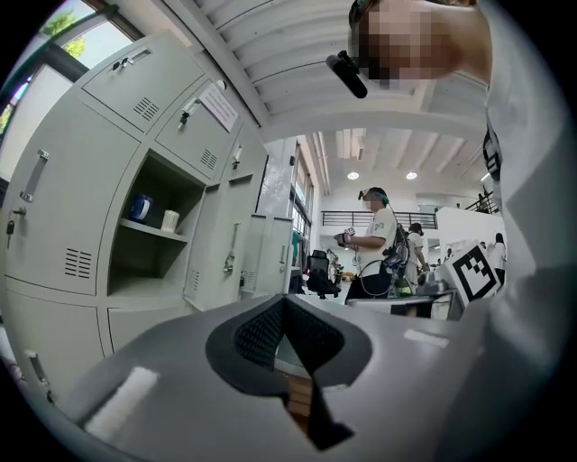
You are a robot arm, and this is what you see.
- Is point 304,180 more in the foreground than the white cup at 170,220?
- No
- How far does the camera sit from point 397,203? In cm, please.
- Approximately 540.4cm
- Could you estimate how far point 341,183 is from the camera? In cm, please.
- Approximately 624.8cm
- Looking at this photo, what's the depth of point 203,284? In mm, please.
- Approximately 350mm
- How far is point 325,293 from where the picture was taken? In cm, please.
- Approximately 235.7cm
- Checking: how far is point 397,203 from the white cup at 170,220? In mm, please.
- Approximately 7640mm
